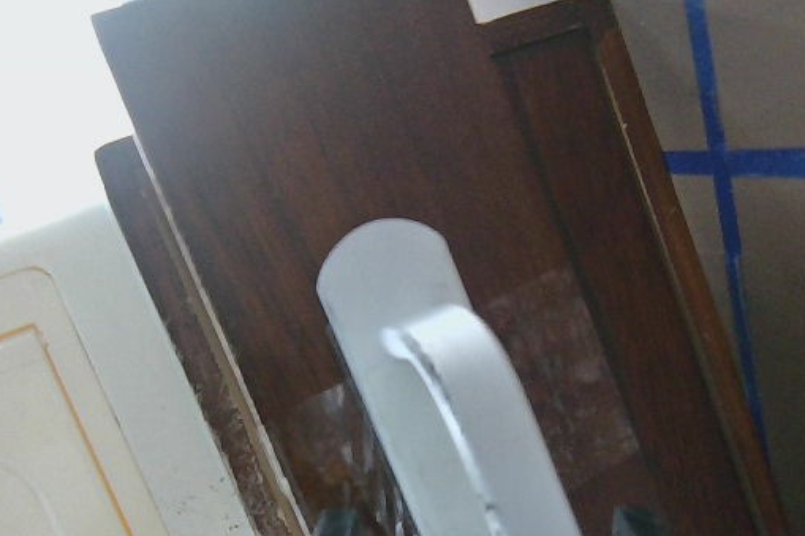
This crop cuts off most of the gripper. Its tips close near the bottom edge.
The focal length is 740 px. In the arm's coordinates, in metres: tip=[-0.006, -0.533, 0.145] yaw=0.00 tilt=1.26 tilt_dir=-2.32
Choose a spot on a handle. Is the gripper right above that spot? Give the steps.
Handle: at (459, 445)
Spot straight below the gripper: (486, 528)
Error right in the picture ≈ -0.003 m
Error up in the picture ≈ 0.039 m
Picture right, in the arm's axes = (cos(yaw), sin(yaw)) = (cos(0.00), sin(0.00)) = (1.000, 0.000)
Picture up, in the arm's axes = (-sin(yaw), cos(yaw)) = (0.000, 1.000)
Move = error right × picture right + error up × picture up = -0.003 × (1.000, 0.000) + 0.039 × (0.000, 1.000) = (-0.003, 0.039) m
Target = tip + move = (-0.006, -0.533) + (-0.003, 0.039) = (-0.009, -0.494) m
Length of the move = √((-0.003)² + 0.039²) = 0.039 m
Lined up (within 0.02 m)? 0.039 ≥ 0.02, so no
